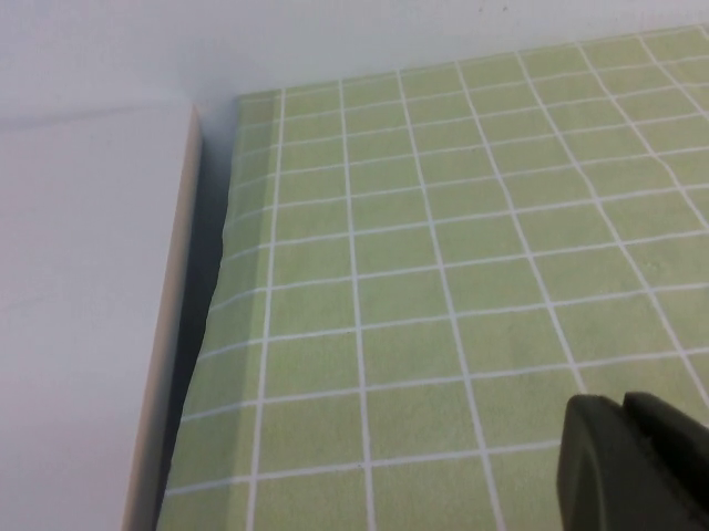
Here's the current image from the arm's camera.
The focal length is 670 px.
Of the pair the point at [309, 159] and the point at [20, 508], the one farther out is the point at [309, 159].
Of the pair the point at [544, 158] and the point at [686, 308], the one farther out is the point at [544, 158].
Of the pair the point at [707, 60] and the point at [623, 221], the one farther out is the point at [707, 60].
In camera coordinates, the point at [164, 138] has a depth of 58.1 centimeters.
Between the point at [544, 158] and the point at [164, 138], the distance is 31.6 centimeters.
